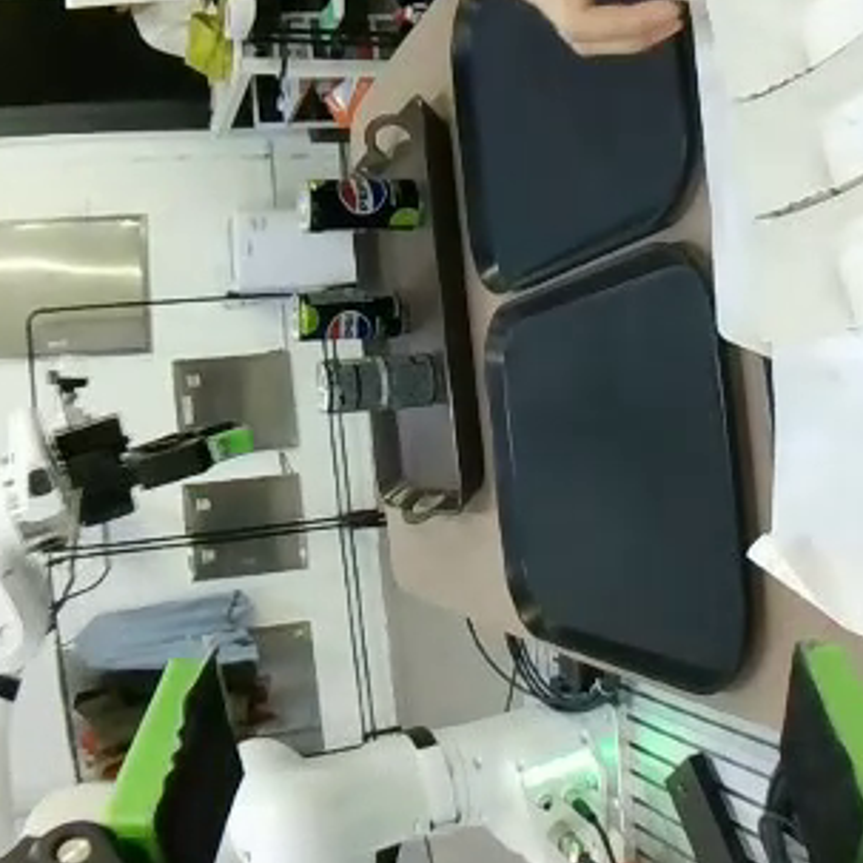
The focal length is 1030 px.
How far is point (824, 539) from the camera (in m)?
0.457
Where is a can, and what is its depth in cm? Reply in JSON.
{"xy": [357, 203], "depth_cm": 97.2}
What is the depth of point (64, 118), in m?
4.255
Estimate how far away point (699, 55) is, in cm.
50.3
